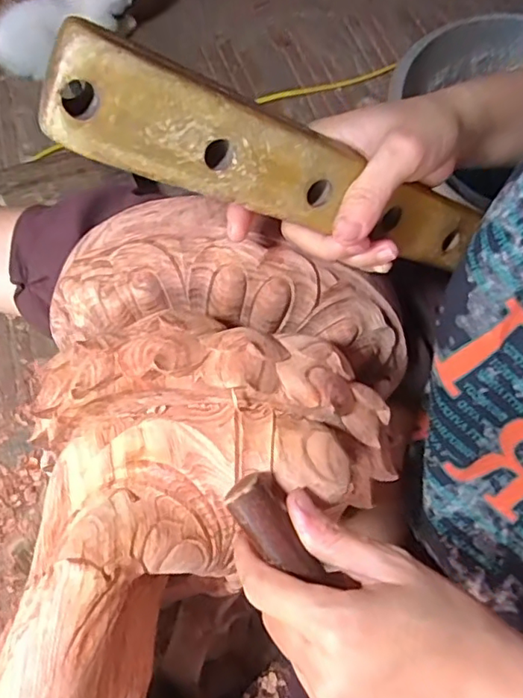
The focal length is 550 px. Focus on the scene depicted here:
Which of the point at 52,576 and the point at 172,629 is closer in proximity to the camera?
the point at 52,576

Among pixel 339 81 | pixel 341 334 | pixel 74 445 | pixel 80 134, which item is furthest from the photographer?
pixel 339 81

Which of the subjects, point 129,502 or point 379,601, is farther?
point 129,502

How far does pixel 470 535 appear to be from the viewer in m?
0.339

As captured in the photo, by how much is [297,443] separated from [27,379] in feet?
1.206

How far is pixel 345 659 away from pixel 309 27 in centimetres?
81.2

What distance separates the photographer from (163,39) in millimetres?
737

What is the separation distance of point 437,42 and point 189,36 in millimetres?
322

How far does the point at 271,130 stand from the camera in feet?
0.781

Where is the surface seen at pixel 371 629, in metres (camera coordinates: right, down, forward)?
(0.041, 0.107, 0.209)

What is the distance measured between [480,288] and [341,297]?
8.3cm

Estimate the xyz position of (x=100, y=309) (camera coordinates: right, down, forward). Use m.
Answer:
(-0.104, -0.025, 0.348)

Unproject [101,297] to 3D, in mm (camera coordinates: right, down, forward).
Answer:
(-101, -32, 341)

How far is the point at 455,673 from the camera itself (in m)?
0.208

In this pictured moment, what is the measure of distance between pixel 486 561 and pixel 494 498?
1.56 inches

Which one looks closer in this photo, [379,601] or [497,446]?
[379,601]

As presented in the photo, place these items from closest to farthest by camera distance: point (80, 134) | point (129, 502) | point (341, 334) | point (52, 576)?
1. point (80, 134)
2. point (52, 576)
3. point (129, 502)
4. point (341, 334)

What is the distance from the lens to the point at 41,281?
1.483ft

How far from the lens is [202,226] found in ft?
1.025

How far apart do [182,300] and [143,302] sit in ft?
0.077

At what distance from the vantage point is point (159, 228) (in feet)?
1.040

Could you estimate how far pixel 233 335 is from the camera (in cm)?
28.1

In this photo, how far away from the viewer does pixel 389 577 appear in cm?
22.9
